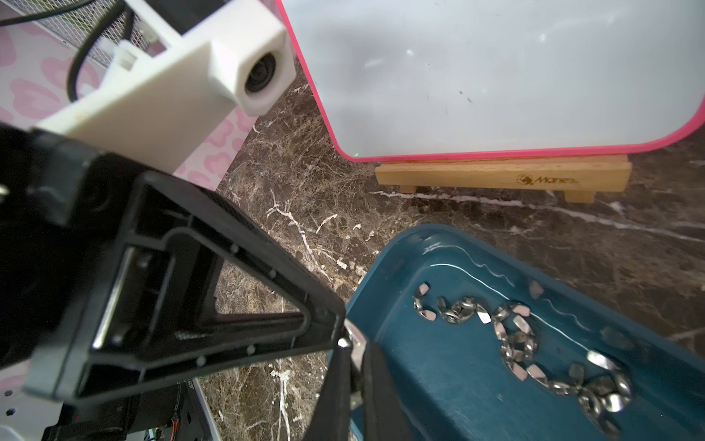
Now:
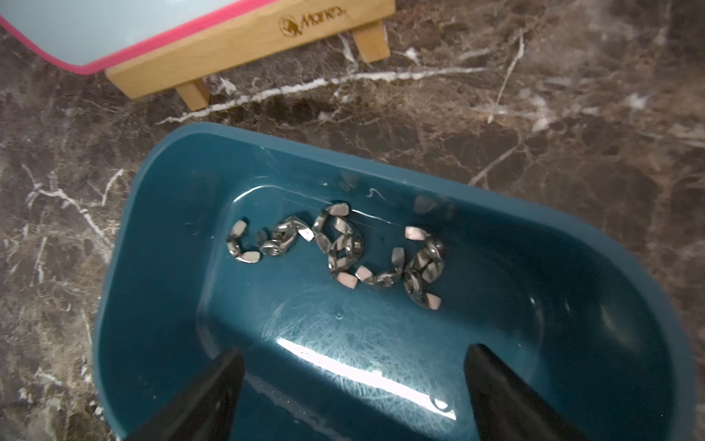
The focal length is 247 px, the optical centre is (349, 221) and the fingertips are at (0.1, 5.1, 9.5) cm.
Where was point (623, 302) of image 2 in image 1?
out of view
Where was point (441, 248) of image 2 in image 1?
[631, 385]
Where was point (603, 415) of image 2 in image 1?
out of view
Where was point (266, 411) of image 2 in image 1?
out of view
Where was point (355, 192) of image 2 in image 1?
[538, 301]
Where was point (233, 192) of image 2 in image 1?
[426, 263]
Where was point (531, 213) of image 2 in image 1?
out of view
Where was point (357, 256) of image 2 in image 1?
[533, 355]
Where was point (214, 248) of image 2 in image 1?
[399, 296]
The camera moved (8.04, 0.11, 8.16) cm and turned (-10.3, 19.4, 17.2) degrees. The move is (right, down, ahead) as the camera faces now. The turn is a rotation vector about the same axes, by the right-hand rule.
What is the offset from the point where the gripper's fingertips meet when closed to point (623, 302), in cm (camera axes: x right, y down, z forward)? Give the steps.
In image 1: out of view, so can't triangulate
Depth by eye ≈ 8.3 cm
Right of the camera ≈ 9.2 cm
Down from the camera ≈ 2.5 cm
Offset = (right, down, depth) − fingertips = (9.2, 2.5, 8.3) − (0.1, 5.1, 9.5) = (9.1, -2.6, -1.2) cm
If I closed now, would that point be between the fingertips? no
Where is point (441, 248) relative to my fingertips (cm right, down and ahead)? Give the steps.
In image 1: (631, 385)
Lens distortion: small
Corrected for the turn = (631, 385) rotated by (10.3, -19.4, -17.2) degrees = (497, 245)
Parallax in x = 497 − 441 = 56 px
Pixels from centre = 497 − 349 = 148 px
Depth = (focal length × move right − pixels from centre × move ahead) ÷ parallax = (247 × 8.04 − 148 × 8.16) ÷ 56 = (1985.88 − 1207.68) ÷ 56 = 778.2 ÷ 56 = 13.9 cm
Right of the camera = (x − centre x) × depth ÷ focal length = (441 − 349) × 13.9 ÷ 247 = 5.2 cm
Down from the camera = (y − centre y) × depth ÷ focal length = (248 − 221) × 13.9 ÷ 247 = 1.5 cm
Offset = (right, down, depth) − fingertips = (5.2, 1.5, 13.9) − (0.1, 5.1, 9.5) = (5.1, -3.6, 4.4) cm
If I closed now, would that point be between the fingertips? no
